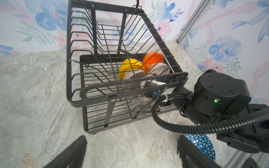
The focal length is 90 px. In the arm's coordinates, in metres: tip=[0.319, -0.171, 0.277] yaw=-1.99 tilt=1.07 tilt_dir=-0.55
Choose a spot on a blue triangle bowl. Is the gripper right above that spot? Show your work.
Blue triangle bowl: at (202, 145)
Spot straight below the gripper: (112, 149)
Offset right in the image ≈ 0.341 m
Offset up in the image ≈ 0.009 m
Image right, in the arm's axes = (cos(yaw), sin(yaw)) = (cos(-1.99), sin(-1.99)) = (-0.407, -0.913)
Image up, in the arm's axes = (-sin(yaw), cos(yaw)) = (0.913, -0.407)
Move = offset right * image right + offset up * image up = 0.341 * (-0.407, -0.913) + 0.009 * (0.913, -0.407) = (-0.131, -0.315) m
New position = tip + move = (0.319, -0.171) + (-0.131, -0.315) = (0.188, -0.486) m
Length of the move = sqrt((-0.131)^2 + (-0.315)^2) = 0.341 m
Lined up (within 0.02 m)? 0.341 >= 0.02, so no
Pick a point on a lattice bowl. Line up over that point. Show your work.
Lattice bowl: at (160, 69)
Spot straight below the gripper: (112, 149)
Offset right in the image ≈ 0.162 m
Offset up in the image ≈ 0.266 m
Image right, in the arm's axes = (cos(yaw), sin(yaw)) = (cos(-1.99), sin(-1.99)) = (-0.407, -0.913)
Image up, in the arm's axes = (-sin(yaw), cos(yaw)) = (0.913, -0.407)
Move = offset right * image right + offset up * image up = 0.162 * (-0.407, -0.913) + 0.266 * (0.913, -0.407) = (0.177, -0.256) m
New position = tip + move = (0.319, -0.171) + (0.177, -0.256) = (0.496, -0.427) m
Length of the move = sqrt(0.177^2 + (-0.256)^2) = 0.311 m
Lined up before the move (within 0.02 m)? 0.311 >= 0.02, so no
